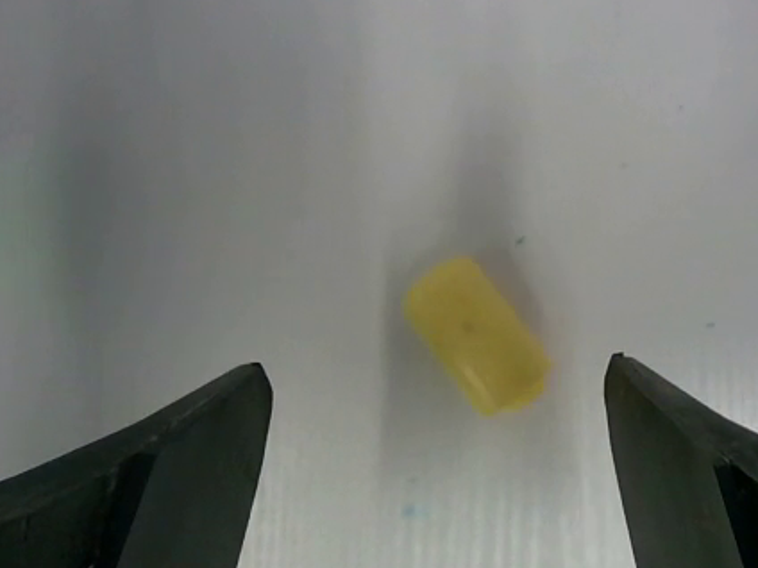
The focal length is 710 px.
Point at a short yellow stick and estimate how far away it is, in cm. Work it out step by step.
Position in the image: (478, 334)
Edge pixels: (428, 272), (530, 404)
Size in pixels = √((530 − 428)² + (404 − 272)²) = 167 px
Actual size ≈ 4.4 cm
Distance from the camera = focal length × actual size / size in pixels = 710 × 4.4 / 167 = 18.7 cm
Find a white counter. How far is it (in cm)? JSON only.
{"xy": [744, 81], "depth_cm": 19.6}
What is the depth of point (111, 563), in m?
0.083
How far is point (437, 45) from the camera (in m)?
0.203
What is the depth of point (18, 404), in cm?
20.9
